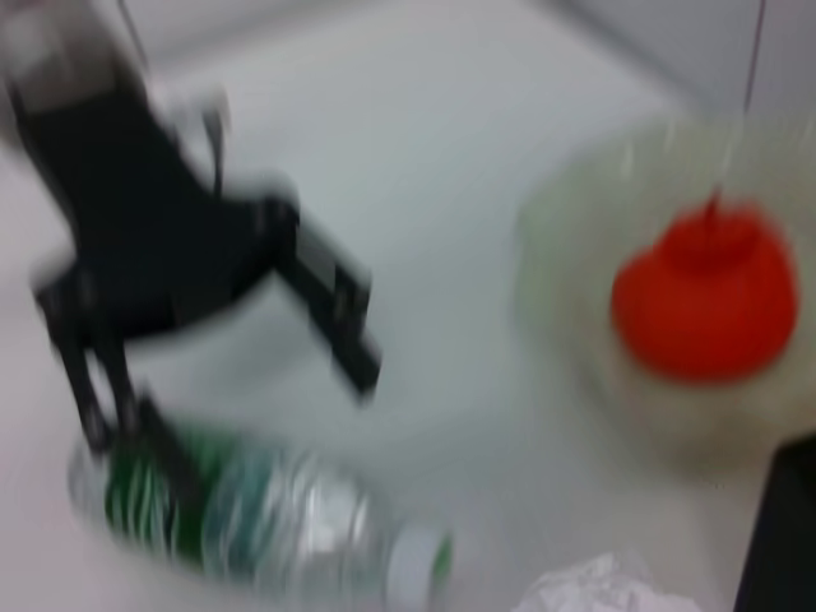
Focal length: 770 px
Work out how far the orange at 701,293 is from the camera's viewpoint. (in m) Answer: 0.361 m
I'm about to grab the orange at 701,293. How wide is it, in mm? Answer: 87 mm
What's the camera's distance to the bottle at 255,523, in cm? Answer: 32.4 cm
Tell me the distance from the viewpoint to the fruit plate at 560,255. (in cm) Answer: 42.5 cm
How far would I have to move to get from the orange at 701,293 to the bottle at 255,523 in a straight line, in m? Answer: 0.225 m
